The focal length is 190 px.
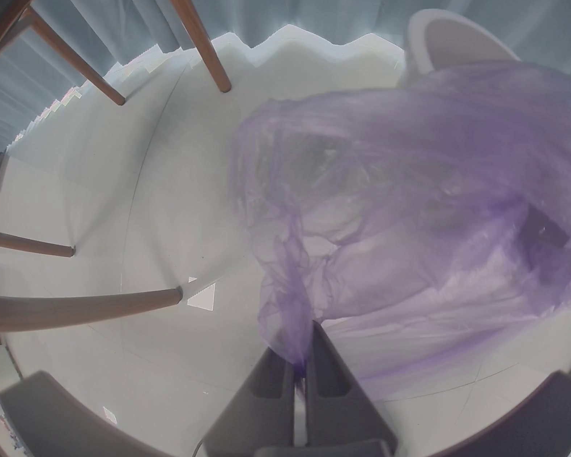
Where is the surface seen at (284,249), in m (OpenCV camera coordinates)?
(-0.002, 0.029, 0.264)

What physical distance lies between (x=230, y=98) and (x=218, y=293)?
1.223 ft

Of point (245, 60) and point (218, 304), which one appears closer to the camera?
point (218, 304)

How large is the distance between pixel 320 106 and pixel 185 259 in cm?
36.8

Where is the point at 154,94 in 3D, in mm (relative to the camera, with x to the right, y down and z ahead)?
(-335, -335, 354)

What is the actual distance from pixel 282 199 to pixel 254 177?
2.64 inches

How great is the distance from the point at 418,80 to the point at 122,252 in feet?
2.439

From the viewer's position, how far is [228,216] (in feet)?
0.986

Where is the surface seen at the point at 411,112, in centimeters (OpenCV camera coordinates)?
(23.8, -22.1, 27.6)

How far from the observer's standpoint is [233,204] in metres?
0.303

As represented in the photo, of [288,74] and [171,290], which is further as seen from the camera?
[288,74]

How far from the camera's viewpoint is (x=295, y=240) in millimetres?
259

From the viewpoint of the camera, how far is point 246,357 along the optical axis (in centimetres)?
26.8

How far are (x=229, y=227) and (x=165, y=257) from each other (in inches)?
5.26

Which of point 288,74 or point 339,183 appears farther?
point 288,74

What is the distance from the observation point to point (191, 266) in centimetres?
29.4

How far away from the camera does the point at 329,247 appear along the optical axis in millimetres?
257

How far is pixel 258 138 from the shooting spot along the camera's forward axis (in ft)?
1.026

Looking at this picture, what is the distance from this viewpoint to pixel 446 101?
27.1 centimetres

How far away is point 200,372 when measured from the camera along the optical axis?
0.878ft

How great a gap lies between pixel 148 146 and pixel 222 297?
348 millimetres
